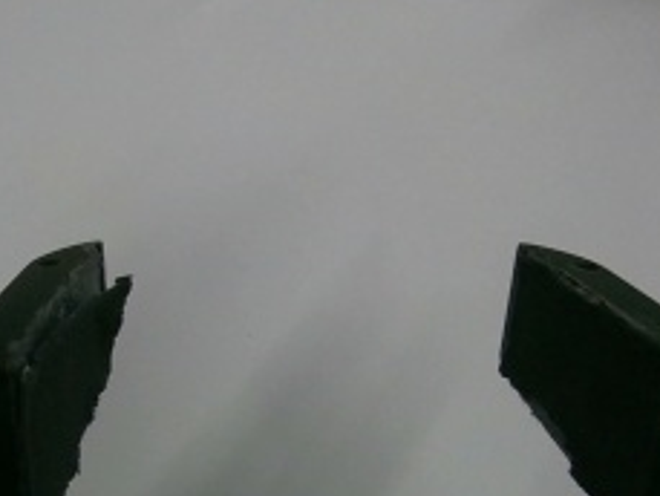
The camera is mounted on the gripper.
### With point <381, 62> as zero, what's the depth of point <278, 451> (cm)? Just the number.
-9.7

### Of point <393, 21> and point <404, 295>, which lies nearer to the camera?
point <404, 295>

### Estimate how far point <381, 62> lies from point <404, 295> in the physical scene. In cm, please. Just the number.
11.3

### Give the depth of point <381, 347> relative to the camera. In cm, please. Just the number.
19.9

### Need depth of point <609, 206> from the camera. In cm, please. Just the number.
24.9

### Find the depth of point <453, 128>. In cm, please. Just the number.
25.7

